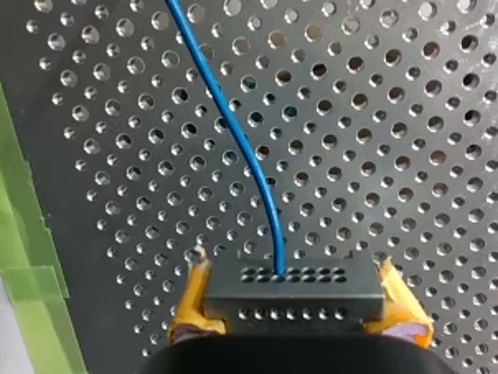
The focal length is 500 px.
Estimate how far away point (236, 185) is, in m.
0.309
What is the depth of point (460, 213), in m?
0.304
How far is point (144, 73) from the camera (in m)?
0.280
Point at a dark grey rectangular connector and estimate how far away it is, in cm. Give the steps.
Location: (319, 300)
Opposite edges: (206, 295), (383, 297)
Span in pixels = sqrt((383 - 206)^2 + (297 - 295)^2) = 177 px
Actual span ≈ 4.1 cm
Distance = focal length * actual span / span in pixels = 500 * 4.1 / 177 = 11.6 cm
